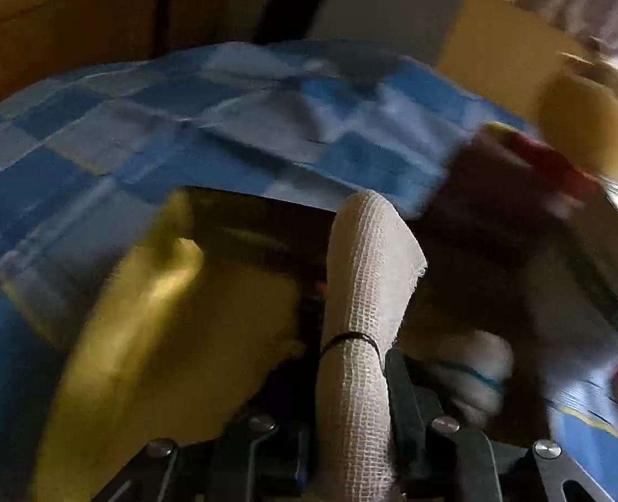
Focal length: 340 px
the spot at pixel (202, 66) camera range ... 0.571m
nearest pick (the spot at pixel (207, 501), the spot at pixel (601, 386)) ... The spot at pixel (207, 501)
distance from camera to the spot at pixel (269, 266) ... 0.265m
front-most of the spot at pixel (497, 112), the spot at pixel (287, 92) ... The spot at pixel (287, 92)
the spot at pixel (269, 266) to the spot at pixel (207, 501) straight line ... 0.220m
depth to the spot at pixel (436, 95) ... 0.562m
